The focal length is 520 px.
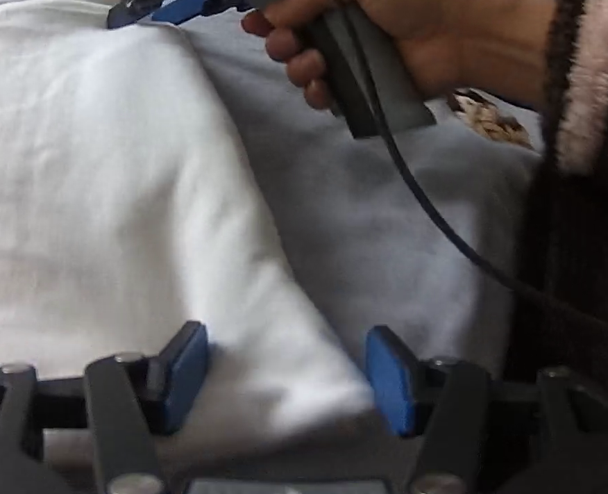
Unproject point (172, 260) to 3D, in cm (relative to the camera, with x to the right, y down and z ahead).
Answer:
(-4.8, 0.5, 18.6)

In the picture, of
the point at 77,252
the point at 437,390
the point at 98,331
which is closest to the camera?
the point at 437,390

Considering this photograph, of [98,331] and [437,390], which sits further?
[98,331]

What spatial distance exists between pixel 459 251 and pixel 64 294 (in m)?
0.19

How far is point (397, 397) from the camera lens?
110 millimetres

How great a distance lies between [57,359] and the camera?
14.1 centimetres

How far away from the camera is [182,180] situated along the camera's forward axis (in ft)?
0.69

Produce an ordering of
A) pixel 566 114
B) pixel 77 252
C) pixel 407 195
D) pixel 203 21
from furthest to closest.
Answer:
1. pixel 203 21
2. pixel 407 195
3. pixel 566 114
4. pixel 77 252

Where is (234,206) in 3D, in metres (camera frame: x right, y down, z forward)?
(-0.026, -0.015, 0.197)

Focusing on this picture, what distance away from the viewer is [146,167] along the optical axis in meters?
0.21

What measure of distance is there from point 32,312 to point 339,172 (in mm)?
180

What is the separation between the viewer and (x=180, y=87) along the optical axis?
0.25m

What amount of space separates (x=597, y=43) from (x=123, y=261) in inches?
8.31

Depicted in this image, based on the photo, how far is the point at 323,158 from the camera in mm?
290

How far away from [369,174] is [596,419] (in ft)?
0.72

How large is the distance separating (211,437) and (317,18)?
213mm

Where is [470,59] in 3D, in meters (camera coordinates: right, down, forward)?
(0.084, -0.093, 0.239)

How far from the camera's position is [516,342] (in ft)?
0.74

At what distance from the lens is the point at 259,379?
13.9 cm

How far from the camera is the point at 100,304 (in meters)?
0.16

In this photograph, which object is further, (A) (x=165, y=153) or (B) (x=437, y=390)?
(A) (x=165, y=153)

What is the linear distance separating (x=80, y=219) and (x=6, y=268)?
0.04 meters

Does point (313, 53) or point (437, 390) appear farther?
point (313, 53)
